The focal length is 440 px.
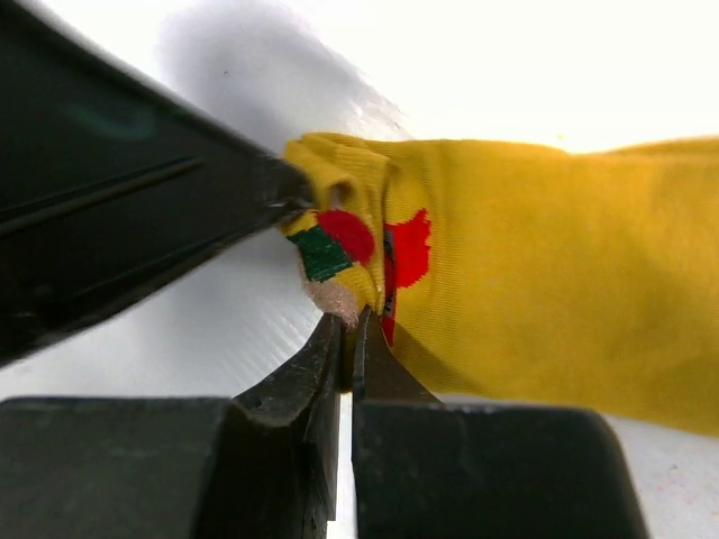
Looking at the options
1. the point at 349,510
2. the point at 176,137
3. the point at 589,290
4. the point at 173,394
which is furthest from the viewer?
the point at 173,394

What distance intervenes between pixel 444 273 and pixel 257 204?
5.9cm

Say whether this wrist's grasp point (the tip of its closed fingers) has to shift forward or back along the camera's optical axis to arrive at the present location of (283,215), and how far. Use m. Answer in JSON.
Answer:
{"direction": "back", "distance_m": 0.020}

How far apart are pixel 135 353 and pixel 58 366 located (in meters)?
0.05

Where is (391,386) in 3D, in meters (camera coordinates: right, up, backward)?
(0.004, -0.023, -0.084)

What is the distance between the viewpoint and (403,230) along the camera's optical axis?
0.14 meters

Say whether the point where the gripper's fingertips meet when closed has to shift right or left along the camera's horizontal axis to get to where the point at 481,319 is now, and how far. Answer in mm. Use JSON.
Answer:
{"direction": "right", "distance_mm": 39}

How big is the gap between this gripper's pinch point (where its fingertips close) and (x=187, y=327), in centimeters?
7.9

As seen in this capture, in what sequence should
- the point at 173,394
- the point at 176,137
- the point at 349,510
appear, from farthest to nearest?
the point at 173,394 → the point at 176,137 → the point at 349,510

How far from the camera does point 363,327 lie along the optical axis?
12.4cm

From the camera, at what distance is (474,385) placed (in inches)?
5.47

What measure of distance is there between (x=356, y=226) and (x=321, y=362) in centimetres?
5.1

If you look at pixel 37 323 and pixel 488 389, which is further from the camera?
pixel 488 389

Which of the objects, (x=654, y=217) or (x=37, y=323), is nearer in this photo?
(x=37, y=323)

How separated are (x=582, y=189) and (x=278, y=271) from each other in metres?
0.11

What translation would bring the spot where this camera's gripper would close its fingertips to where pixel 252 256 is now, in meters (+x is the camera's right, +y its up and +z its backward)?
(-0.040, 0.023, -0.023)

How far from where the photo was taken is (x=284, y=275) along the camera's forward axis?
0.553 ft

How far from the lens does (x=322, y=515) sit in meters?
0.08

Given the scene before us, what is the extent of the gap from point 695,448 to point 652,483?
0.65 inches

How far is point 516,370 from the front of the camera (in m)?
0.13

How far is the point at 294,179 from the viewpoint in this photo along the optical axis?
130mm

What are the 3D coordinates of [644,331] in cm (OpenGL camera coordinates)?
(7.6, -1.8, -12.1)

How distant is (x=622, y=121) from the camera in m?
0.13

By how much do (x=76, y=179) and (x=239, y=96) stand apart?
9.3 centimetres

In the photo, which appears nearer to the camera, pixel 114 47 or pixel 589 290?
pixel 589 290

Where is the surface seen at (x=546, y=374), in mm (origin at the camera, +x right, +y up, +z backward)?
(53, -32, -132)

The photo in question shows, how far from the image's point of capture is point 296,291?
0.17 meters
